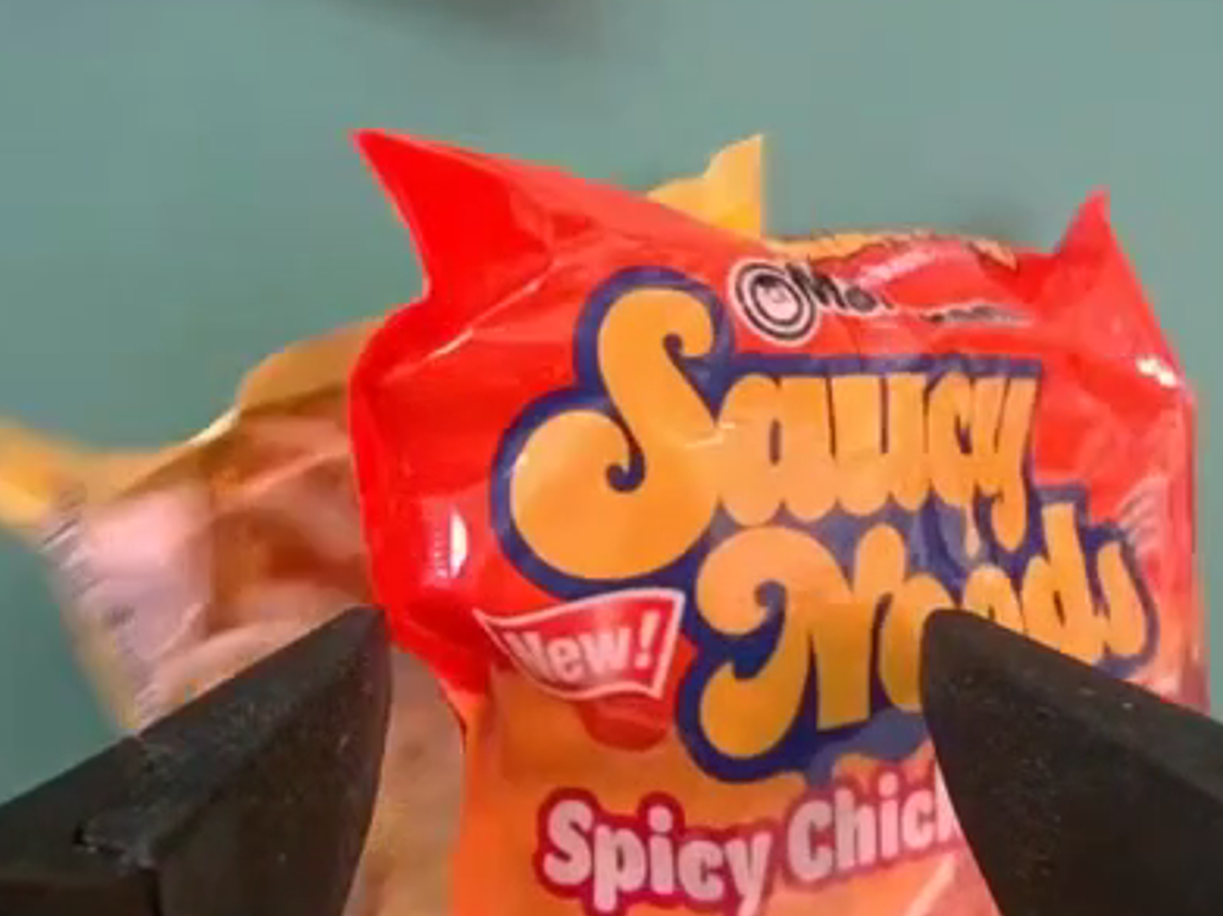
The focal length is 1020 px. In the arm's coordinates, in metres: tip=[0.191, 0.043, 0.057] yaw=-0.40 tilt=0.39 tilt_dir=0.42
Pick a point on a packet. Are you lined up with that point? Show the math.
Packet: pixel (730, 448)
Going straight down, the gripper lands at: (661, 652)
Gap right in the image ≈ 0.006 m
Gap up in the image ≈ 0.022 m
Image right, in the arm's axes = (cos(yaw), sin(yaw)) = (cos(-0.40), sin(-0.40)) = (0.921, -0.389)
Image up, in the arm's axes = (-sin(yaw), cos(yaw)) = (0.389, 0.921)
Move = gap right * image right + gap up * image up = 0.006 * (0.921, -0.389) + 0.022 * (0.389, 0.921) = (0.014, 0.018) m
Goal = tip + move = (0.191, 0.043) + (0.014, 0.018) = (0.205, 0.061) m
Distance to move = sqrt(0.014^2 + 0.018^2) = 0.023 m
Lined up (within 0.02 m)? 0.023 >= 0.02, so no
